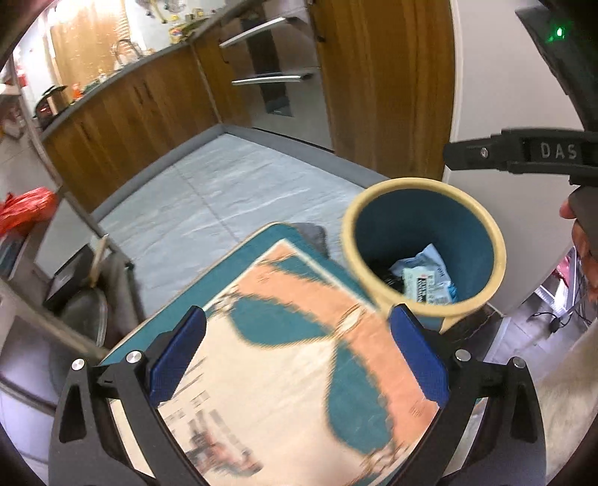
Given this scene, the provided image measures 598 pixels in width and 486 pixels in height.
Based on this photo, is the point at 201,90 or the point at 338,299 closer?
the point at 338,299

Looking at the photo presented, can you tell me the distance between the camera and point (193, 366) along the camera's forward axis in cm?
26.1

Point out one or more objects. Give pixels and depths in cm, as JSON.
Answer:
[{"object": "mat", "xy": [283, 358], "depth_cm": 25.2}]

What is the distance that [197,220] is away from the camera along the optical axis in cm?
85.4

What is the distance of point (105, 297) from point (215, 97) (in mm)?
1306

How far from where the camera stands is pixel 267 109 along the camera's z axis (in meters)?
0.892

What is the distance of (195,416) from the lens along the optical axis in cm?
21.3

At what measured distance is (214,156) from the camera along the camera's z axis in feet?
4.042

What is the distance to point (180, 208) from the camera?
95.4 centimetres

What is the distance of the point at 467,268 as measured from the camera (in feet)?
1.101

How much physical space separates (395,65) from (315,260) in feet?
1.546

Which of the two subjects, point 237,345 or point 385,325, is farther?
point 237,345

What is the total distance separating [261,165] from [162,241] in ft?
1.837

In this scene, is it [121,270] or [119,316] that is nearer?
[119,316]

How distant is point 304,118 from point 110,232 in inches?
47.41

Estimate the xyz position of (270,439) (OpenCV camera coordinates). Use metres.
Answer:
(-0.028, 0.216, 0.188)

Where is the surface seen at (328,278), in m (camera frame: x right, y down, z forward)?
(0.043, 0.045, 0.305)

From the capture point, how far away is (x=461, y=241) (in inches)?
13.62
